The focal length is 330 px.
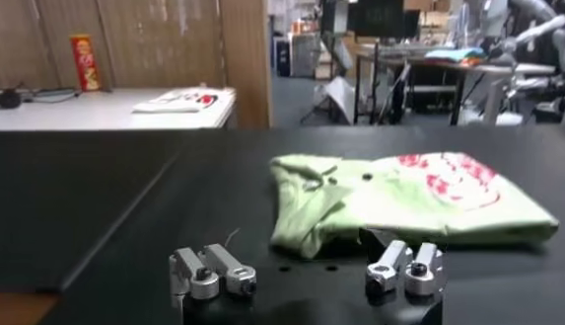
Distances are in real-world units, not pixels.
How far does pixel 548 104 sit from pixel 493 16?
1.03m

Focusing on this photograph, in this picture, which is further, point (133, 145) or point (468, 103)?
point (468, 103)

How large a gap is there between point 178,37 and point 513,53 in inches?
97.93

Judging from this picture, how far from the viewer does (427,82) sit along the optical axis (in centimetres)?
397.8

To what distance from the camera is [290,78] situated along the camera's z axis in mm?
6415

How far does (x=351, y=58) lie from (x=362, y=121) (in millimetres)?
1000

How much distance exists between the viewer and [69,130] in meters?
0.78

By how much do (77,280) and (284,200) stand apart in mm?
232

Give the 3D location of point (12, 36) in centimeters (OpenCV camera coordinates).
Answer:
(-126.8, -59.1, 152.5)

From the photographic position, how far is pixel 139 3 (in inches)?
53.29

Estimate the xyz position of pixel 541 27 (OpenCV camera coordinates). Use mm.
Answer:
(1911, -994, 2321)

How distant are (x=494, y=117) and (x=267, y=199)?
6.019ft

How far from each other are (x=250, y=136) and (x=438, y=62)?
1.72 meters

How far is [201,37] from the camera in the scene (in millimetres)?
1459

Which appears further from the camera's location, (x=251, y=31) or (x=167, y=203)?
(x=251, y=31)

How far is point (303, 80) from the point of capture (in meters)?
6.15

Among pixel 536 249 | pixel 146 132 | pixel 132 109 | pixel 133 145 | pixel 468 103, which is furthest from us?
pixel 468 103

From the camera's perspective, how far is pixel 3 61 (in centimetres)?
153.9

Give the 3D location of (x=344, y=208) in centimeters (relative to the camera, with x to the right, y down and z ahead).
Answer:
(6.9, 5.1, 35.8)

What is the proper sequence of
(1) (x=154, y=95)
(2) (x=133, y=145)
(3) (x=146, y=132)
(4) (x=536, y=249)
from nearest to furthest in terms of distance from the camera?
(4) (x=536, y=249), (2) (x=133, y=145), (3) (x=146, y=132), (1) (x=154, y=95)

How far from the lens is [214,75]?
153.8cm

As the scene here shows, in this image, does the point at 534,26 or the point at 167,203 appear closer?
the point at 167,203

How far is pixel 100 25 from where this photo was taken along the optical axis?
4.425ft
